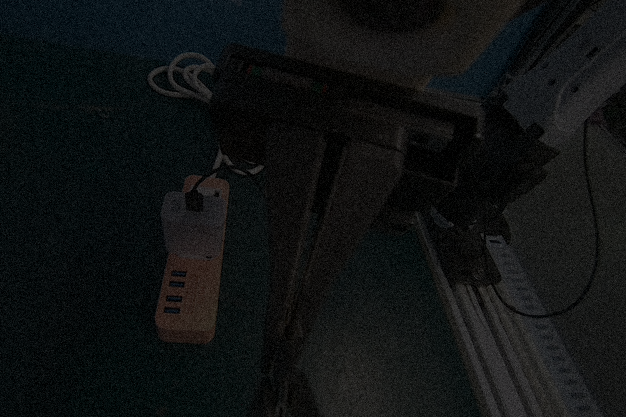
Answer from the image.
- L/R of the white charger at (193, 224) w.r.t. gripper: Left
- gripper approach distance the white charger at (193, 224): 15.3 cm
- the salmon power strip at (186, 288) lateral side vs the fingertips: Left
